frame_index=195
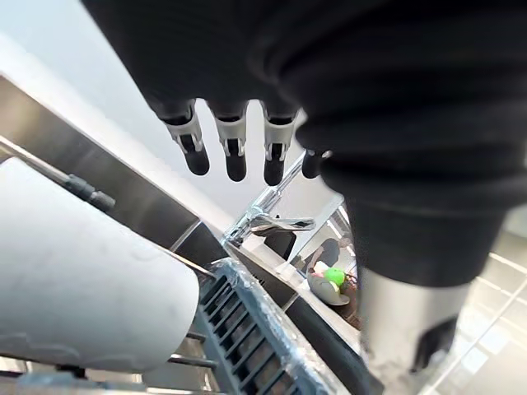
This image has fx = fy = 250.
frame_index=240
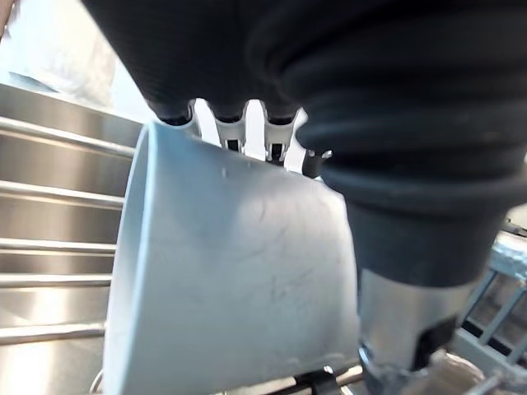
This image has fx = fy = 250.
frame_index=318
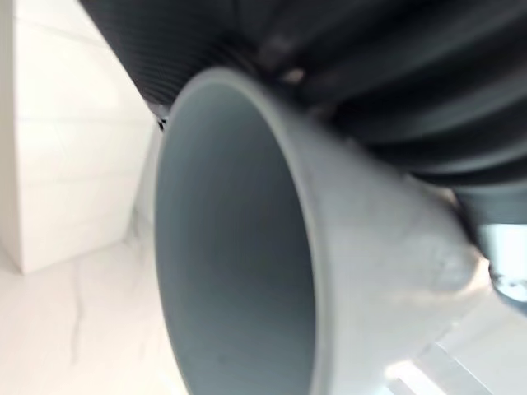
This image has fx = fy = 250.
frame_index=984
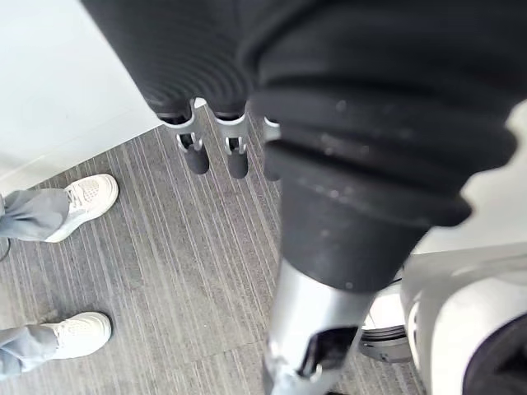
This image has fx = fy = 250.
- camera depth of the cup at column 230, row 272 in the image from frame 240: 8 centimeters.
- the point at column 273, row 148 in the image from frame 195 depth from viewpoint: 18 centimeters.
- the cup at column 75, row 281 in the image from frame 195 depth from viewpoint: 10 centimeters.
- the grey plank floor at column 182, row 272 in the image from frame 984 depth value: 67 centimeters.
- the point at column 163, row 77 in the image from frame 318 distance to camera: 8 centimeters.
